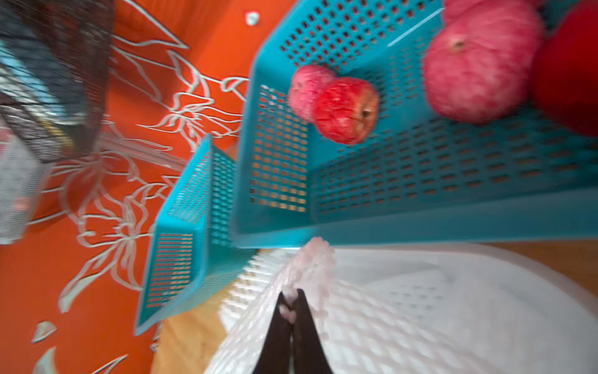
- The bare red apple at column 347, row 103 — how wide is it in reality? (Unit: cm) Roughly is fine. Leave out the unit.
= 7
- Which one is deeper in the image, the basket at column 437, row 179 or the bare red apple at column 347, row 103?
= bare red apple
